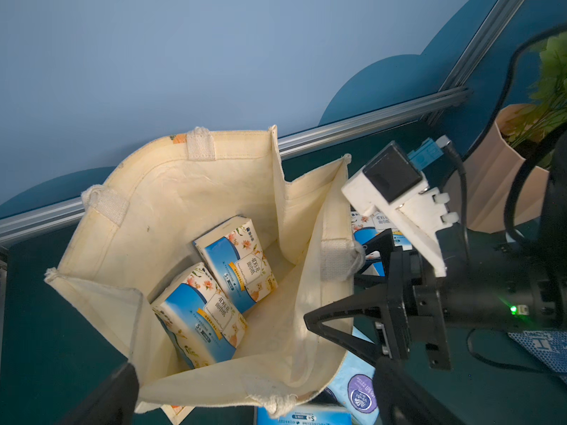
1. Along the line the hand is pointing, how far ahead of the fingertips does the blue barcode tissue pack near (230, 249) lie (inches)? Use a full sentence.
Counting only the direction the gripper points, the blue barcode tissue pack near (230, 249) is ahead of the jaw tips by 9.5 inches.
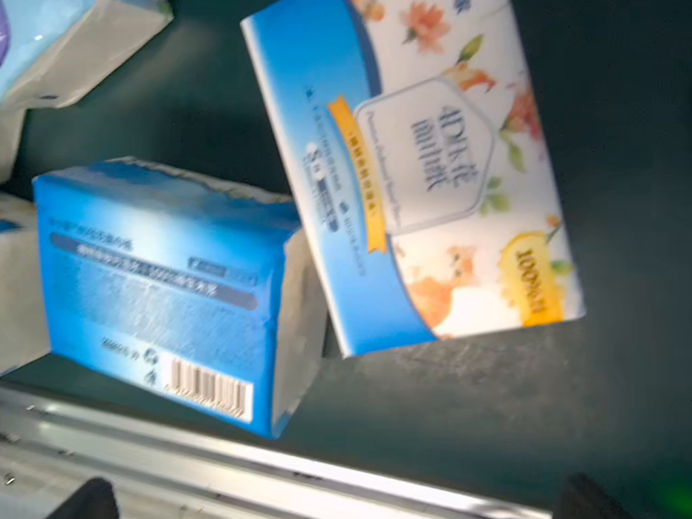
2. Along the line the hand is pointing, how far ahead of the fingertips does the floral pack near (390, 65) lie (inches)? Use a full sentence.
Counting only the direction the gripper points, the floral pack near (390, 65) is ahead of the jaw tips by 4.0 inches.
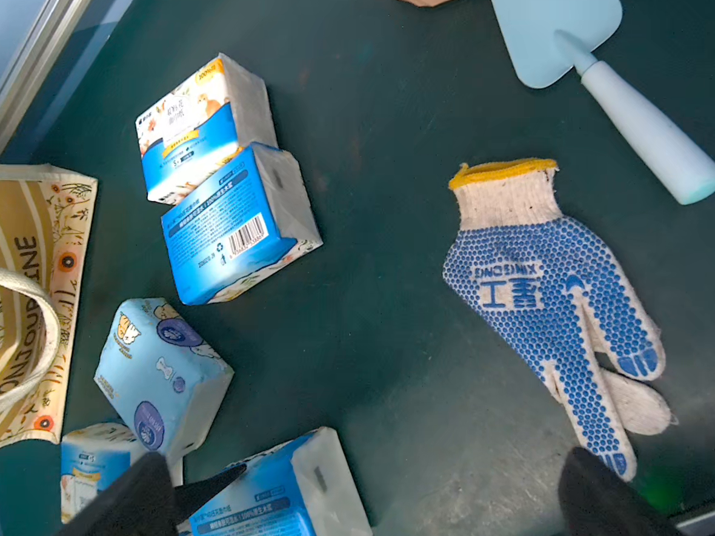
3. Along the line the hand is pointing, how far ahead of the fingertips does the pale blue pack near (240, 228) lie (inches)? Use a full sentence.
Counting only the direction the gripper points, the pale blue pack near (240, 228) is ahead of the jaw tips by 10.1 inches.
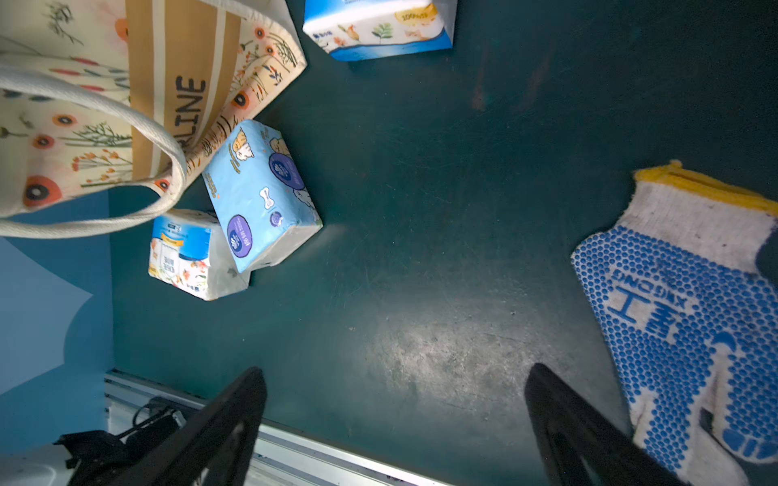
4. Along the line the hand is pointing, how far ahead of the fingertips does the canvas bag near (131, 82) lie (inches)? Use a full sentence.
Counting only the direction the gripper points, the canvas bag near (131, 82) is ahead of the jaw tips by 8.7 inches.
